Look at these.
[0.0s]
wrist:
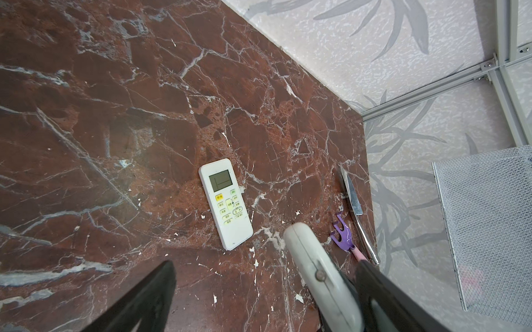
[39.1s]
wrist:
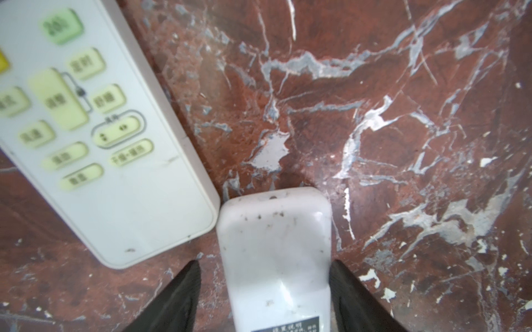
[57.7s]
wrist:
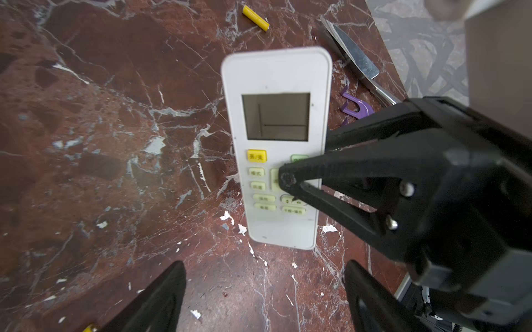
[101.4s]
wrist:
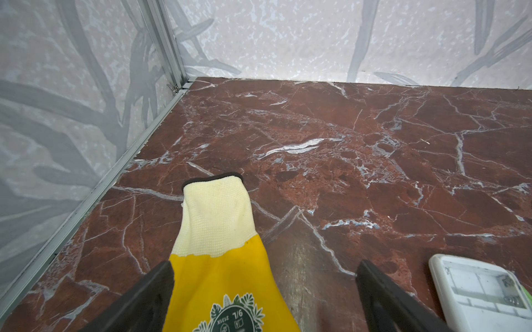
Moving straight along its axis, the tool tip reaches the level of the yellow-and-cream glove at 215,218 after 67 mm.
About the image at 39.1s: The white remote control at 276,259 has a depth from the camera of 85 mm.
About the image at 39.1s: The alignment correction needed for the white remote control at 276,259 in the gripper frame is 6 mm right and 14 mm up.
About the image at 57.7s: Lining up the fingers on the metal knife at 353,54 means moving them 173 mm right and 105 mm up.
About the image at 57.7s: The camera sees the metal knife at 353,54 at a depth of 351 mm.
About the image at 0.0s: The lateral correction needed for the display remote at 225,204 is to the left.
